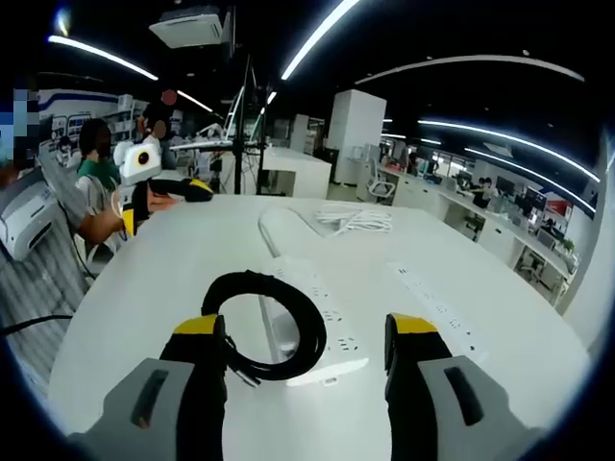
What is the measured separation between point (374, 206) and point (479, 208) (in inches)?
86.38

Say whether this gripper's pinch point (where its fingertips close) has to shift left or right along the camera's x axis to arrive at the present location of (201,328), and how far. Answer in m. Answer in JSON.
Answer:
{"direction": "left", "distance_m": 0.064}

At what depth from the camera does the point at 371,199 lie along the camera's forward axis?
338.1cm

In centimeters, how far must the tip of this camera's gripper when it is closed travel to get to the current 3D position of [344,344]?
9.7

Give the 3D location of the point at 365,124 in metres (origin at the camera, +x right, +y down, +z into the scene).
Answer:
(1.448, -2.564, 4.287)

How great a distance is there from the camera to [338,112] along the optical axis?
454.2cm

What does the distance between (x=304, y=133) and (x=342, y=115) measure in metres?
1.38

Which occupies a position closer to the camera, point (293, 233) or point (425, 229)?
point (293, 233)

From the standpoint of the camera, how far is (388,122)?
16.088 ft

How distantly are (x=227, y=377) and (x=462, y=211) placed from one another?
3215 mm

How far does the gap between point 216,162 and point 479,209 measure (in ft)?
10.20

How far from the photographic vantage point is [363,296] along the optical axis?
0.31 m

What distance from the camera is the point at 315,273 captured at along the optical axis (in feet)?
1.04

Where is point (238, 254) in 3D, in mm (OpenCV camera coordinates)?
(-129, 46, 377)

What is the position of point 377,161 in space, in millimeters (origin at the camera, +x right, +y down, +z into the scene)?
(1303, -1251, 3403)

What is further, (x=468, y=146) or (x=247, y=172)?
(x=468, y=146)

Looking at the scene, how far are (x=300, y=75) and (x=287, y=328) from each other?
17.714ft

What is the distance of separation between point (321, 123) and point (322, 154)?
122.5 centimetres

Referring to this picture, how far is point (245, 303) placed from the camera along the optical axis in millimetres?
265

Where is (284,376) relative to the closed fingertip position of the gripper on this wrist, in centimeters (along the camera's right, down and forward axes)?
(-2.8, 6.0, 0.2)

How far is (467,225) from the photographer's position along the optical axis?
7.691 ft

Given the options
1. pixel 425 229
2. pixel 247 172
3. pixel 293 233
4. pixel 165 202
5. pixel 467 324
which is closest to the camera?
pixel 467 324

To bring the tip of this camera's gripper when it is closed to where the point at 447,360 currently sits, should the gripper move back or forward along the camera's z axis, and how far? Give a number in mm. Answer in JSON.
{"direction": "back", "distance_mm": 77}

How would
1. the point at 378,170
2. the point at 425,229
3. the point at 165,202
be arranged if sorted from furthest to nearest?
the point at 378,170
the point at 425,229
the point at 165,202

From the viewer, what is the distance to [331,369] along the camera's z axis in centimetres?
16.7

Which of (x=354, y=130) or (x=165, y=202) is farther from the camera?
(x=354, y=130)

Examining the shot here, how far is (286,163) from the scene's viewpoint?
209.6cm
